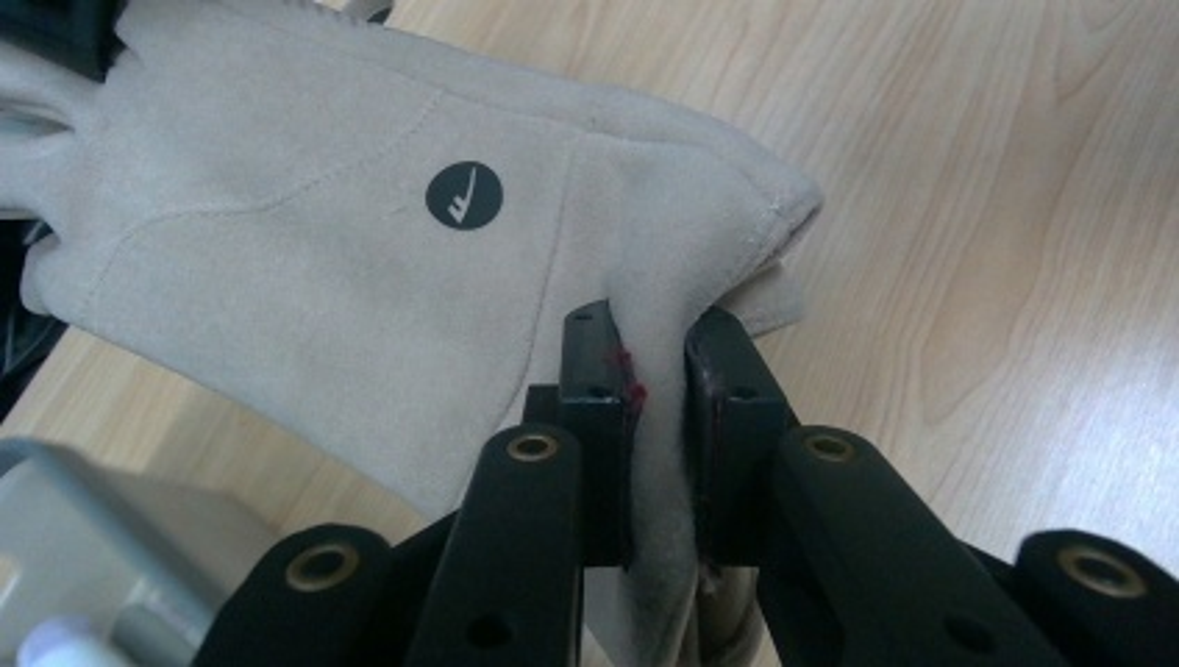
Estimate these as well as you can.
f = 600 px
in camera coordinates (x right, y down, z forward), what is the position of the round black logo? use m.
(-0.028, -0.032, 0.138)
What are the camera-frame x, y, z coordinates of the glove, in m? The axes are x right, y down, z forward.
(-0.061, -0.032, 0.148)
